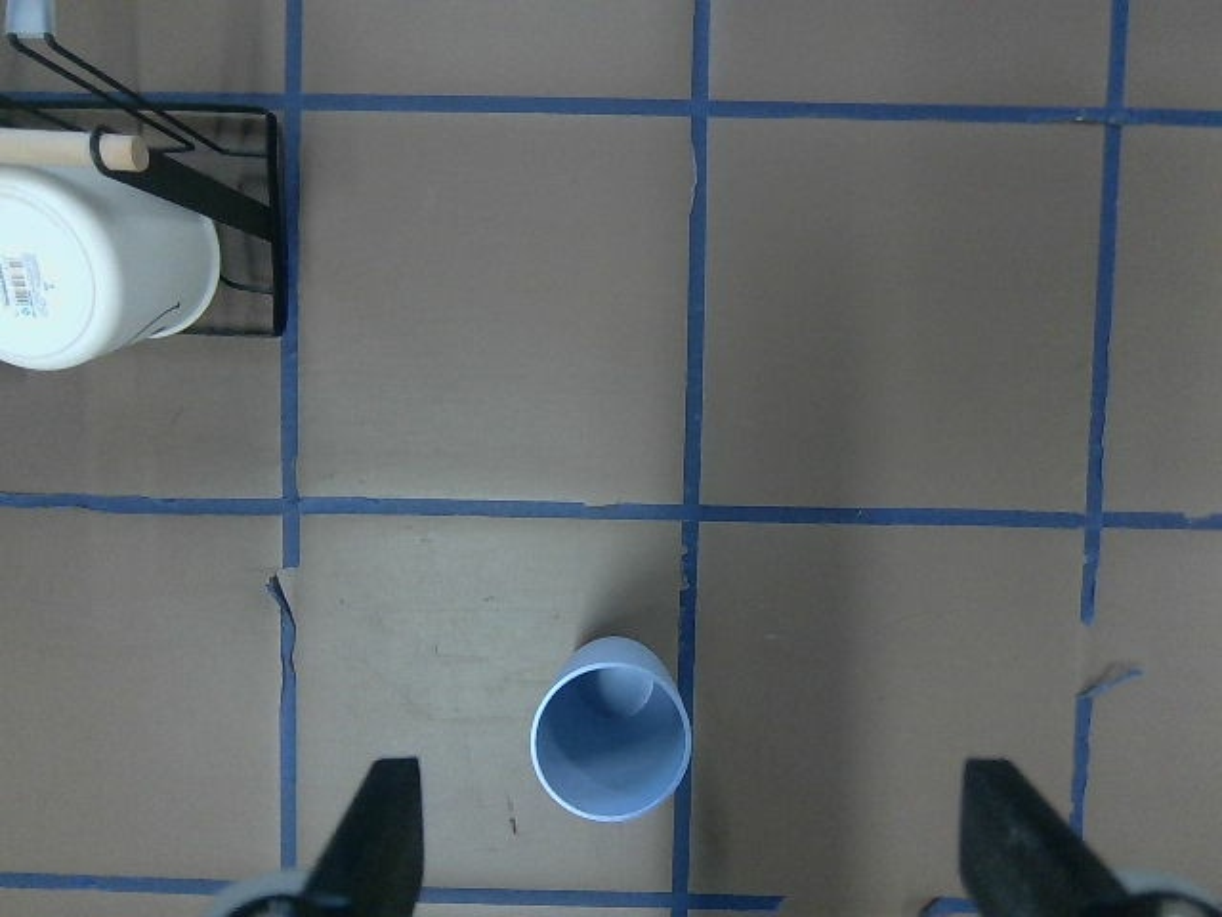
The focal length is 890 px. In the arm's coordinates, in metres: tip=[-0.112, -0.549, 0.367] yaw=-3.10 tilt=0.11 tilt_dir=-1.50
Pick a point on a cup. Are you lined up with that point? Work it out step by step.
Cup: at (611, 744)
Where the gripper would land: (644, 557)
Error right in the picture ≈ -0.021 m
Error up in the picture ≈ -0.106 m
Picture right, in the arm's axes = (cos(yaw), sin(yaw)) = (cos(-3.10), sin(-3.10)) = (-0.999, -0.042)
Picture up, in the arm's axes = (-sin(yaw), cos(yaw)) = (0.042, -0.999)
Move = error right * picture right + error up * picture up = -0.021 * (-0.999, -0.042) + (-0.106) * (0.042, -0.999) = (0.017, 0.107) m
Target = tip + move = (-0.112, -0.549) + (0.017, 0.107) = (-0.095, -0.442) m
Distance to move = sqrt(0.017^2 + 0.107^2) = 0.108 m
Lined up (within 0.02 m)? 0.108 >= 0.02, so no
